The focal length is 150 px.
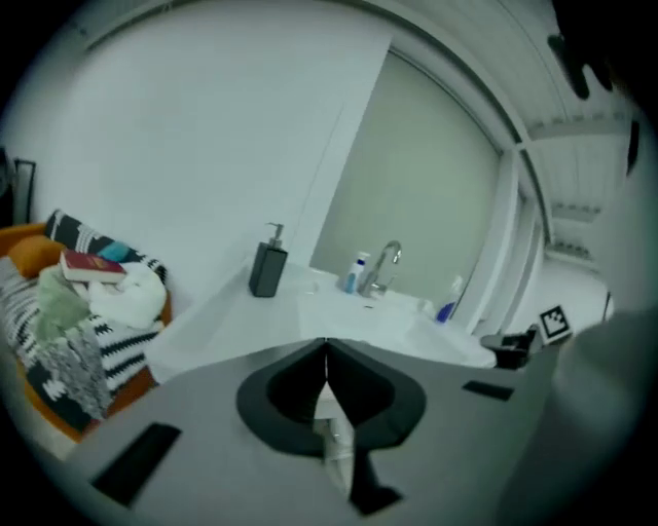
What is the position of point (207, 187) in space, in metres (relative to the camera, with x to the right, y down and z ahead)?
(-0.478, -0.298, 0.490)

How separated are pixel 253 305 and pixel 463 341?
798mm

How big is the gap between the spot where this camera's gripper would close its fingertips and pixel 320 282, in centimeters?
50.1

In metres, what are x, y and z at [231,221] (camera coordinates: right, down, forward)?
(-0.375, -0.160, 0.542)

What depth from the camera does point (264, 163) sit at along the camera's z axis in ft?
1.693

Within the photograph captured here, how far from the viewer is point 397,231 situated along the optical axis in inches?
35.64

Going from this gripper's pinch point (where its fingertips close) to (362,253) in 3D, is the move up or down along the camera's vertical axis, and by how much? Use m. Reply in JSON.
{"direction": "up", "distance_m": 0.088}

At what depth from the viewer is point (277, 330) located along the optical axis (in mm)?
285

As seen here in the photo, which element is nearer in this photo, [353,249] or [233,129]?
[233,129]

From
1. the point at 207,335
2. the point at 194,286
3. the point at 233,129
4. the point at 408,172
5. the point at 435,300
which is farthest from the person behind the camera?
the point at 435,300

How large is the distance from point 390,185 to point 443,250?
664mm

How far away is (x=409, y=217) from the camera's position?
898 millimetres

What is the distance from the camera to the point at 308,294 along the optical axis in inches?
20.62

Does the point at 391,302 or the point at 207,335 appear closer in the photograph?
the point at 207,335

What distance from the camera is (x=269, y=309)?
0.347 metres

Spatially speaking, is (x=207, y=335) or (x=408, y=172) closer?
(x=207, y=335)

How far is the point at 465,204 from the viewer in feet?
3.189

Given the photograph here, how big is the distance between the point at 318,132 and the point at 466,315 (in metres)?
1.911

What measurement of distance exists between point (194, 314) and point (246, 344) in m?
0.105

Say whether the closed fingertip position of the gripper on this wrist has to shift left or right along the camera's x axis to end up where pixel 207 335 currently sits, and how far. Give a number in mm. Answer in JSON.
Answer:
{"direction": "left", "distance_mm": 191}

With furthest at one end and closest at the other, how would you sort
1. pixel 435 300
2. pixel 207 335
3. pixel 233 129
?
pixel 435 300 > pixel 233 129 > pixel 207 335

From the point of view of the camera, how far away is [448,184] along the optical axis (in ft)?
2.931

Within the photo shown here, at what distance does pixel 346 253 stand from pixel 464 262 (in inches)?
44.74

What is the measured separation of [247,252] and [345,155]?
0.564 meters

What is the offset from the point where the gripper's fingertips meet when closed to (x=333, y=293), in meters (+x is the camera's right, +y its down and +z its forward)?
(0.015, 0.066, 0.473)

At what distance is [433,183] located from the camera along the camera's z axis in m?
0.869

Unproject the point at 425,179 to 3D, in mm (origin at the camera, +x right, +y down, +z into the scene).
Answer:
(642, -547, 851)
